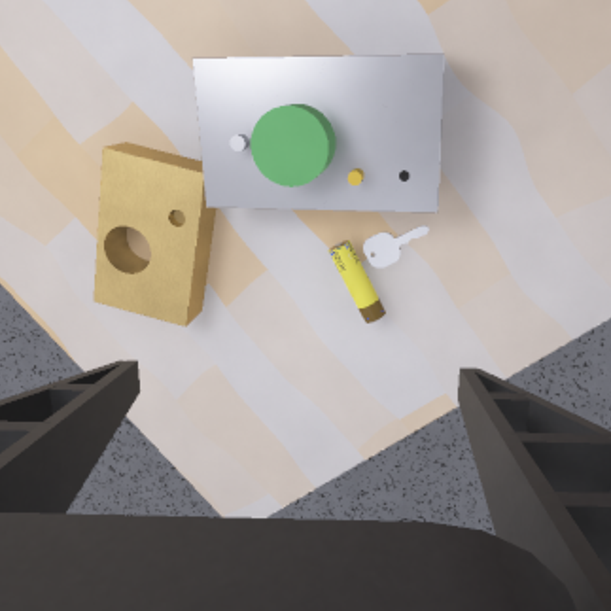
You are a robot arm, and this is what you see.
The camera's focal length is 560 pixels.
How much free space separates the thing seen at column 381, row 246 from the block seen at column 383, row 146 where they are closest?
Roughly 0.022 metres
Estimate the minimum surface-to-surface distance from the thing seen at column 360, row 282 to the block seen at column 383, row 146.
Roughly 0.034 metres
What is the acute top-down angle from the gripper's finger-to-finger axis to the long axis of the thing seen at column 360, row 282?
Roughly 62°
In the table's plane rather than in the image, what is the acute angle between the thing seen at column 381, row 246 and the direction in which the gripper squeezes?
Roughly 30°
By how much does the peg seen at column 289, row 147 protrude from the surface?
Roughly 0.026 metres
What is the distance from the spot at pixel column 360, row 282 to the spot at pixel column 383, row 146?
Roughly 0.115 metres
